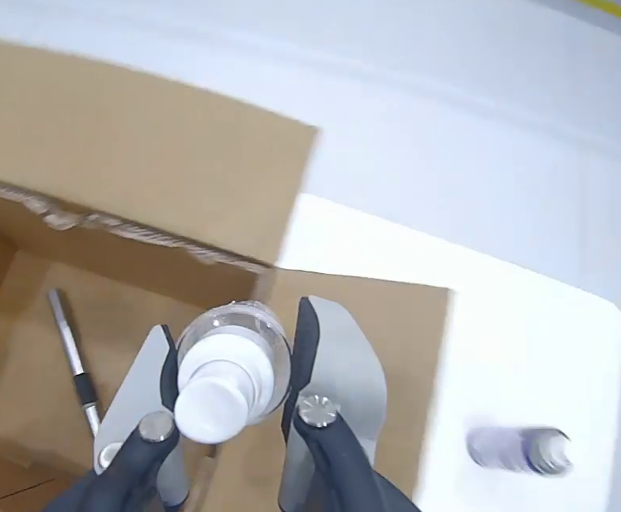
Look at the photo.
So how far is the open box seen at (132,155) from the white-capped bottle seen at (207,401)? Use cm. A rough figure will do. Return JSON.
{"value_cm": 27}

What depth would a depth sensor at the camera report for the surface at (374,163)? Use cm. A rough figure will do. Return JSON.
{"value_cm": 137}

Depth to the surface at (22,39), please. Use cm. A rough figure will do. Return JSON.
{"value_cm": 132}

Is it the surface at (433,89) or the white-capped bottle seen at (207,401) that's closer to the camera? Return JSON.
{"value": "white-capped bottle seen at (207,401)"}

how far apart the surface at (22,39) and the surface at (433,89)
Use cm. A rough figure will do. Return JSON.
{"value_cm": 154}

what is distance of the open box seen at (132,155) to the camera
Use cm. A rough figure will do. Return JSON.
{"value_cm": 29}

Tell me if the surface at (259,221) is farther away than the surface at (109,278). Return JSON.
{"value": false}

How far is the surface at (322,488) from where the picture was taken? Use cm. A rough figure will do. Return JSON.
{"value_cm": 7}

